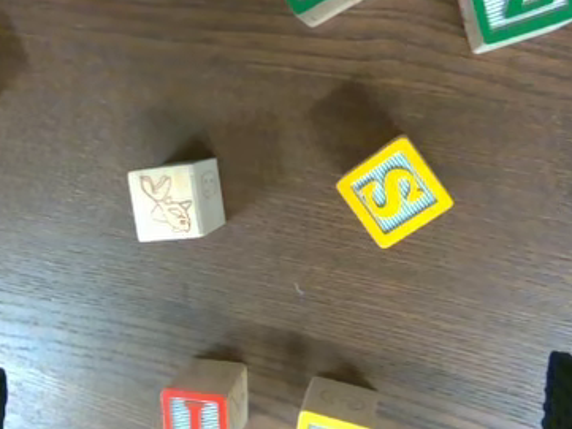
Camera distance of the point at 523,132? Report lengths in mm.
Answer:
202 mm.
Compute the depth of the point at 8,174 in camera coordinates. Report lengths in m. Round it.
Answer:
0.26 m.
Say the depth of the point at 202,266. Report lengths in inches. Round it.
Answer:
10 in.
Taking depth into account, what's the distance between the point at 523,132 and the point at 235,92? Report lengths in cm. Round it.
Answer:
12 cm.
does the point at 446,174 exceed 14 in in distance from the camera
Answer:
No.
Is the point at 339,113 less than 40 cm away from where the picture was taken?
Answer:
Yes.
